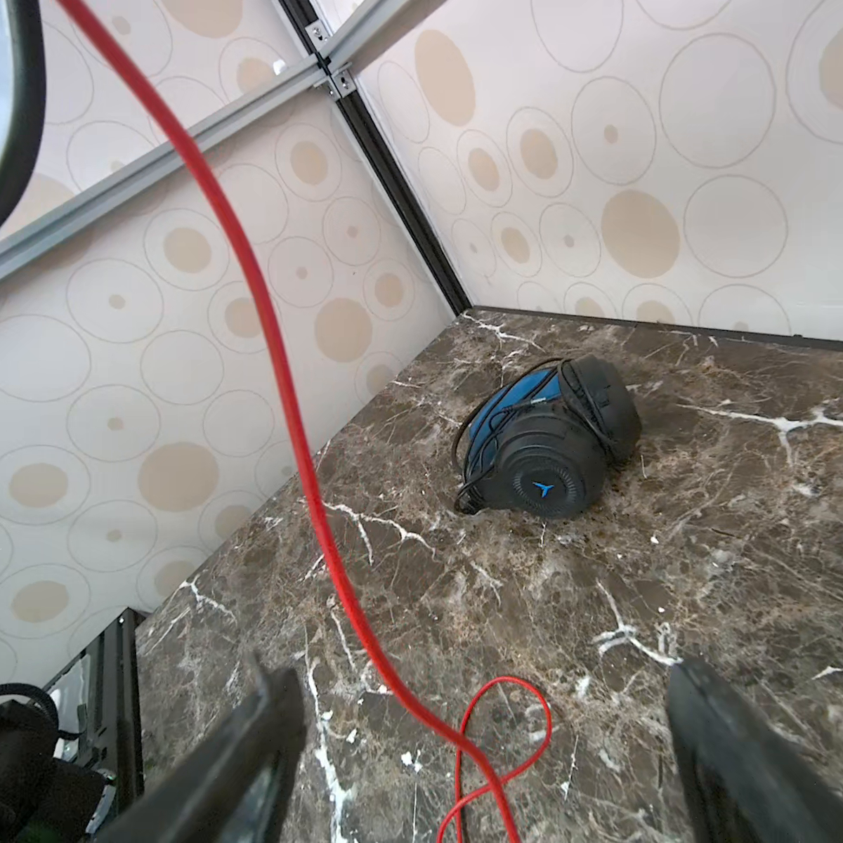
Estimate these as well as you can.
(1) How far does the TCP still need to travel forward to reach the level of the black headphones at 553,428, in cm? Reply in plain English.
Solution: The black headphones at 553,428 lie ahead of the gripper tips, along the gripper axis, by 28.9 cm.
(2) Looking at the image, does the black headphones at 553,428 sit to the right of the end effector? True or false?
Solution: True
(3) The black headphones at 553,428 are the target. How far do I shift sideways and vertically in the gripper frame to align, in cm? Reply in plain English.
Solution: Aligning the claw with the black headphones at 553,428 in the gripper's own frame takes 5.8 cm right and 10.1 cm down.
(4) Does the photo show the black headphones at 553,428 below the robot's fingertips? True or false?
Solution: False.
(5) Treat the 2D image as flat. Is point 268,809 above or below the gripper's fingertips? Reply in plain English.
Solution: In the 2D image, point 268,809 is below the gripper's fingertips.
